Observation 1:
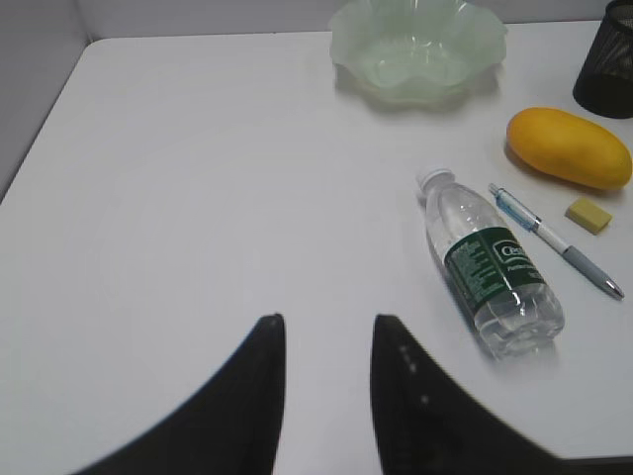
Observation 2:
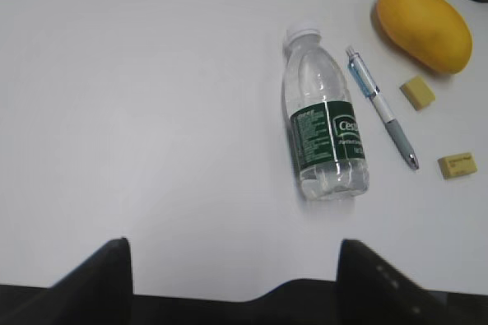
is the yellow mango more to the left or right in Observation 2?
Right.
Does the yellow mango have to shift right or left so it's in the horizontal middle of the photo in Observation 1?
Left.
